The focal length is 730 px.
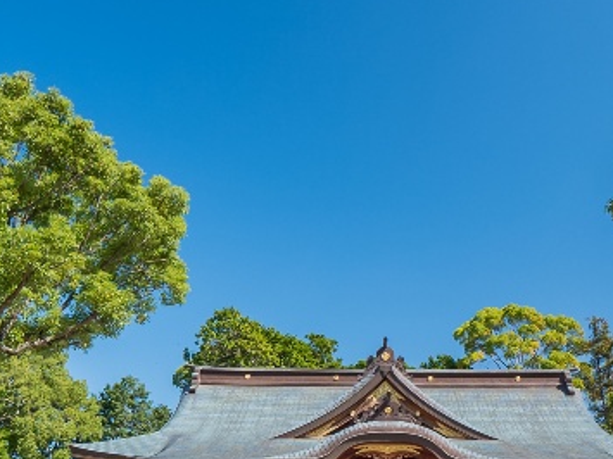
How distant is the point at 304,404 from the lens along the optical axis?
81.8ft

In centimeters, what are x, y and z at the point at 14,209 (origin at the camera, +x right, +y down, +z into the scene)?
(-507, -26, 1374)

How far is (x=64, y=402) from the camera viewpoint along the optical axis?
36.6m

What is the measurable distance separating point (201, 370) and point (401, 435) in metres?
10.9

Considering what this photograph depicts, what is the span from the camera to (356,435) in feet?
58.5

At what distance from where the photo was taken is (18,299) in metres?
12.7

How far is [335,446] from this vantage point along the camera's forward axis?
17804mm

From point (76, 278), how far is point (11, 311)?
1172 mm

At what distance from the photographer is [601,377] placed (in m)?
37.0

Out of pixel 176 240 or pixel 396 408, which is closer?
pixel 176 240

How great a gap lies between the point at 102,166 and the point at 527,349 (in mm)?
28712

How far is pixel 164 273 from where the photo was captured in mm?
14472

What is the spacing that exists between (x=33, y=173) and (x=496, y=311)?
29.4 metres

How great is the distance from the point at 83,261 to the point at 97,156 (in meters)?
2.01

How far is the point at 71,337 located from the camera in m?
13.9

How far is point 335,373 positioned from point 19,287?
50.9 feet

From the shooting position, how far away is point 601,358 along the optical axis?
37560mm

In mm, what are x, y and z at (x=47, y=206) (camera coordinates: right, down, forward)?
(-4597, -334, 13989)

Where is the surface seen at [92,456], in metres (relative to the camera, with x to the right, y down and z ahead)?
(-5.62, 6.07, 19.50)
